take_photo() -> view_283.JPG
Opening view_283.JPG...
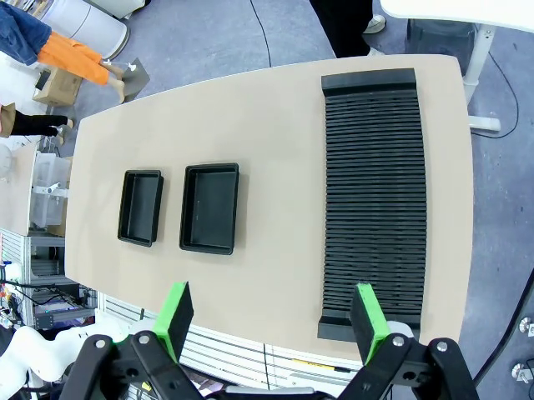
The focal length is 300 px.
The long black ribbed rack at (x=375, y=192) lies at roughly 0.495 metres from the camera.
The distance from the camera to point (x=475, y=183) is 1.164 metres.
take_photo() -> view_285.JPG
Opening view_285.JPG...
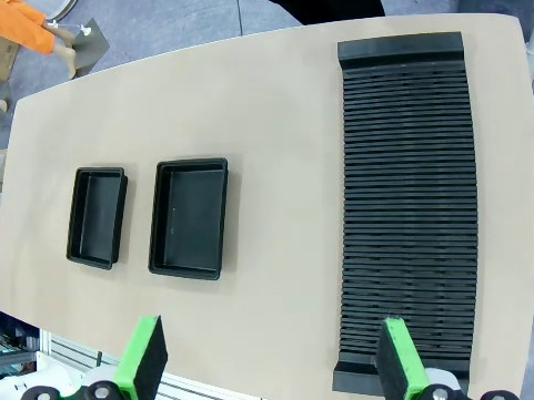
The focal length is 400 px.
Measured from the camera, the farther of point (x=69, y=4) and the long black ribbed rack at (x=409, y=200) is point (x=69, y=4).
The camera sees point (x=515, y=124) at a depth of 0.463 metres.
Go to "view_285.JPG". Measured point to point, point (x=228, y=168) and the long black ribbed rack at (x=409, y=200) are 0.289 metres apart.
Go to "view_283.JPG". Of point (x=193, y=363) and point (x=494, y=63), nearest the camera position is point (x=193, y=363).
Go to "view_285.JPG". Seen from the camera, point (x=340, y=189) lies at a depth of 0.558 metres.
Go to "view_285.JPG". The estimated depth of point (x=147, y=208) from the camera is 0.698 metres.
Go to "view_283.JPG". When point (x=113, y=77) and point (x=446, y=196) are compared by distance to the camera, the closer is point (x=446, y=196).
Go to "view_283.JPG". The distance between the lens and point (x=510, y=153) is 1.089 metres.
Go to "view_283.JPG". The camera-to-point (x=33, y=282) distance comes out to 1.476 metres.
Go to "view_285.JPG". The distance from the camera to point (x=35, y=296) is 0.820 metres.
